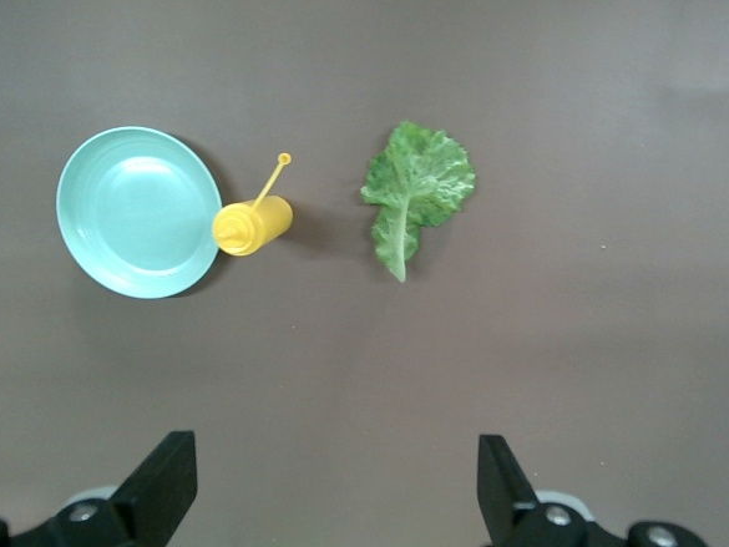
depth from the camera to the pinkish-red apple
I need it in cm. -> No pinkish-red apple in view, so I can't say.
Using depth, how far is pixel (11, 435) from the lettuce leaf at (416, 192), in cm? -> about 63.9 cm
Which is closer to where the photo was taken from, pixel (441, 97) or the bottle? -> the bottle
